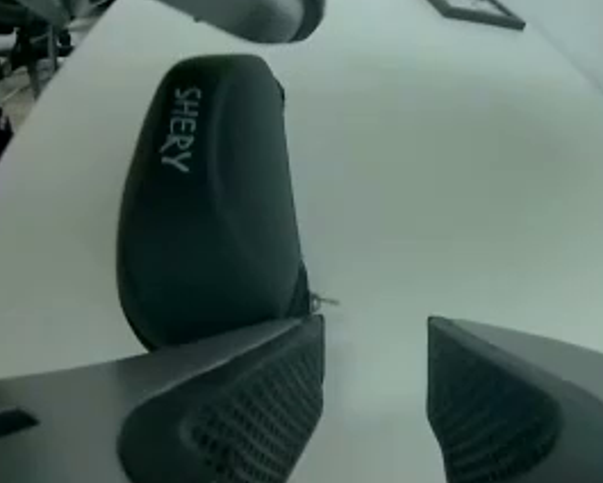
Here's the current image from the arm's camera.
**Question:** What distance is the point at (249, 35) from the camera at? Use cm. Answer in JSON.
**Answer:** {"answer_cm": 9.8}

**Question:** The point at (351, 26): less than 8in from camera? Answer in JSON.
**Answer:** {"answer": false}

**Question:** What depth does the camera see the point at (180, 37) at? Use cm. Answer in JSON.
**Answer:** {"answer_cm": 28.7}

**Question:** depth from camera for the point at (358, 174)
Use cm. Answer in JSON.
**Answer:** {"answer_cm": 21.8}

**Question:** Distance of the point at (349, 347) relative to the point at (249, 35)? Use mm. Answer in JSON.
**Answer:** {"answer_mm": 137}

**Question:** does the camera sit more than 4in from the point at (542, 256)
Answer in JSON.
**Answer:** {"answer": true}

